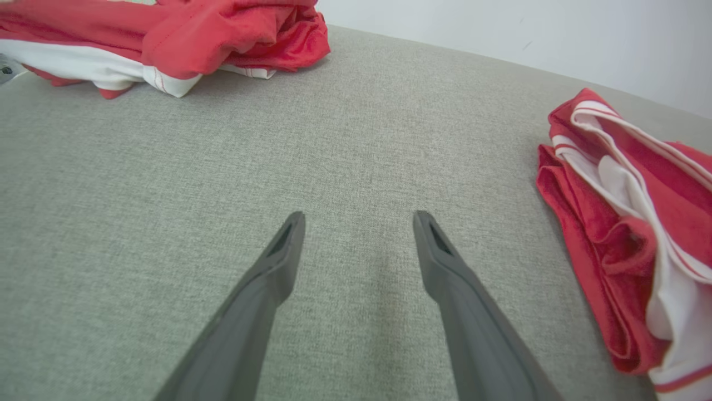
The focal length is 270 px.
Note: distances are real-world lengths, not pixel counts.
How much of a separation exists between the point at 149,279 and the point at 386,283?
10.6 centimetres

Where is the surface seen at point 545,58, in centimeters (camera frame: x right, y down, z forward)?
(38.2, -26.5, 51.6)

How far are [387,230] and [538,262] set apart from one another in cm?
8.3

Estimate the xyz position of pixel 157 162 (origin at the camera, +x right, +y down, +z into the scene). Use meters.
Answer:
(-0.109, -0.017, 0.150)

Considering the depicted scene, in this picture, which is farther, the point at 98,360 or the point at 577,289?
the point at 577,289

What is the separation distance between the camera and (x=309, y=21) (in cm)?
22.2

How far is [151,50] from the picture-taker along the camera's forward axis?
0.547 ft

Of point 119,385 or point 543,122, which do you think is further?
point 543,122

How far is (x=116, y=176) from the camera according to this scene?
0.469 feet

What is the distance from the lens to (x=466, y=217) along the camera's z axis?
15.4cm

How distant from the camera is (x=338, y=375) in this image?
0.108m

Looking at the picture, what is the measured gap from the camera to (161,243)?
126 millimetres

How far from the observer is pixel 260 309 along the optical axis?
0.069m

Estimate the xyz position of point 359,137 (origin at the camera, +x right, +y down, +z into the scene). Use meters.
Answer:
(0.005, -0.037, 0.181)

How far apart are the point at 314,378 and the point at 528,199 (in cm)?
15.6

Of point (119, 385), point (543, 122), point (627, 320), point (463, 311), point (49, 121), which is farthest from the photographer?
point (543, 122)

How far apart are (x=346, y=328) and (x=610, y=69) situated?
0.723m

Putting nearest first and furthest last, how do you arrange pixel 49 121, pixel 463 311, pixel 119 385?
pixel 463 311, pixel 119 385, pixel 49 121

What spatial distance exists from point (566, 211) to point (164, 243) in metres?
0.217

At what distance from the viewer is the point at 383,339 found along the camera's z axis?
116 mm

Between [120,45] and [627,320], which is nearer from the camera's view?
[627,320]

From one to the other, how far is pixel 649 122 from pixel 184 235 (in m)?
0.437

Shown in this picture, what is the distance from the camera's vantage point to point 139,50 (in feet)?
0.595
